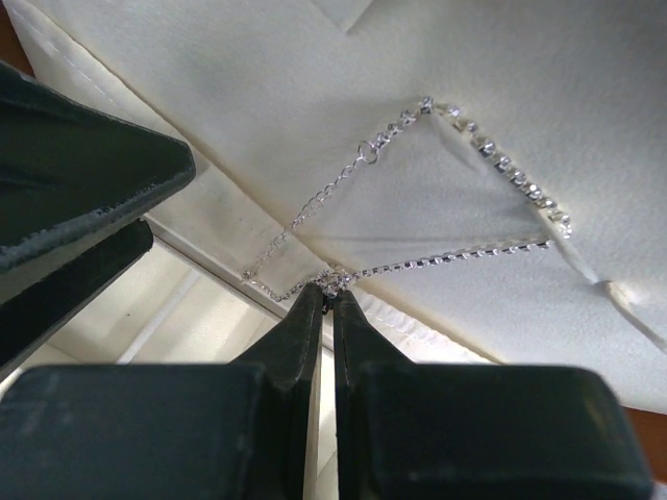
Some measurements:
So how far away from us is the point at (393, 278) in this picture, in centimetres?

13.4 centimetres

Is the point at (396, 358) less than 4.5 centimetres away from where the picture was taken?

No

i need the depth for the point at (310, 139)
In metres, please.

0.094 metres

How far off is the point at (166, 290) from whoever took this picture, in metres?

0.217 metres

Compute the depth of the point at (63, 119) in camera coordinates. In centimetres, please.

9.3 centimetres

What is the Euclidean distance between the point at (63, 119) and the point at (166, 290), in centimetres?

13.7 centimetres

